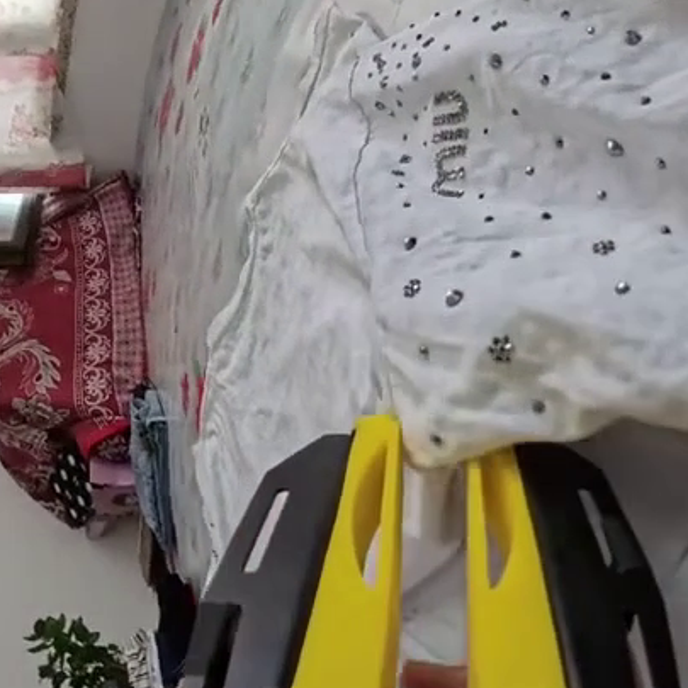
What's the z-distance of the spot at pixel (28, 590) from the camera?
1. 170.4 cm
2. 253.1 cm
1
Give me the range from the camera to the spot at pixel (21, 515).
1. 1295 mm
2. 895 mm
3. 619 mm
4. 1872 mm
4
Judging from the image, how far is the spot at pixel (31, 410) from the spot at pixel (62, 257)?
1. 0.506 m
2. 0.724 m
2
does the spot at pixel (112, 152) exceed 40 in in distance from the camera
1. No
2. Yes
2
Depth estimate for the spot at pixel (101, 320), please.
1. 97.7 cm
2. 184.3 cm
2
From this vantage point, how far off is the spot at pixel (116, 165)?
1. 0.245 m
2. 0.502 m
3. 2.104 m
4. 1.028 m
3
